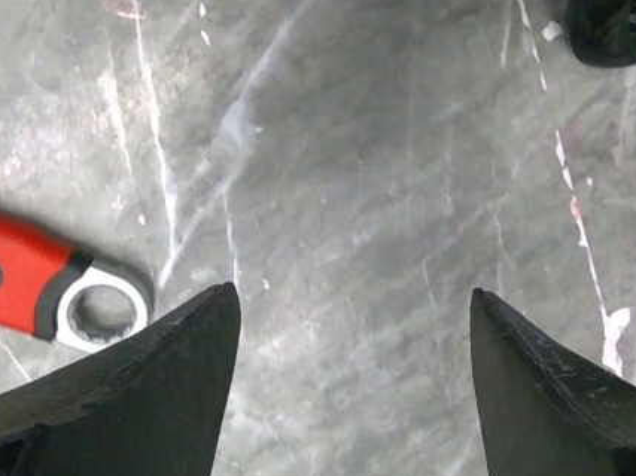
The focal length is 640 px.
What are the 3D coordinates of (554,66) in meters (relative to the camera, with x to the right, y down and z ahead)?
(0.089, -0.065, 0.234)

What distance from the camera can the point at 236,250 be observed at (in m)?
0.240

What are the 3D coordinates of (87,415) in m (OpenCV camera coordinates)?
(-0.026, 0.020, 0.077)

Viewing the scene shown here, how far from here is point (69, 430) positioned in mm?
71

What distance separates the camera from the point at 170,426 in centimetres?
10.3

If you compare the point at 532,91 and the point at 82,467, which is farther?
the point at 532,91

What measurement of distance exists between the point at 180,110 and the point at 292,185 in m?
0.046

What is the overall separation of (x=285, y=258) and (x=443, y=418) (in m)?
0.098

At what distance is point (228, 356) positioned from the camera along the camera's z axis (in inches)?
5.62

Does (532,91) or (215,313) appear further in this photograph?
(532,91)

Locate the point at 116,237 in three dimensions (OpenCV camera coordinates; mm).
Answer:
(-70, 0, 235)

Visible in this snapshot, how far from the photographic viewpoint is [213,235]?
0.781 ft

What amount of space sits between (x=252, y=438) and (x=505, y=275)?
121 mm

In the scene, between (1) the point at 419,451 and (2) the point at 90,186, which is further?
(1) the point at 419,451

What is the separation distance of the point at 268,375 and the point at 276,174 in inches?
3.13

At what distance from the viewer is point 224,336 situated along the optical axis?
0.451ft

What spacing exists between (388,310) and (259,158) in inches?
3.05

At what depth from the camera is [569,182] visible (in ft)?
0.809

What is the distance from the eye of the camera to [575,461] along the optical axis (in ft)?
0.228

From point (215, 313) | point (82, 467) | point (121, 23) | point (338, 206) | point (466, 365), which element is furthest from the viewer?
point (466, 365)

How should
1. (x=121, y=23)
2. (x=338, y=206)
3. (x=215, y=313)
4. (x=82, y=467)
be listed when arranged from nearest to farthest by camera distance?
(x=82, y=467)
(x=215, y=313)
(x=121, y=23)
(x=338, y=206)

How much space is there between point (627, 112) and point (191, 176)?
0.169 metres

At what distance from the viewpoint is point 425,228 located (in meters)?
0.245
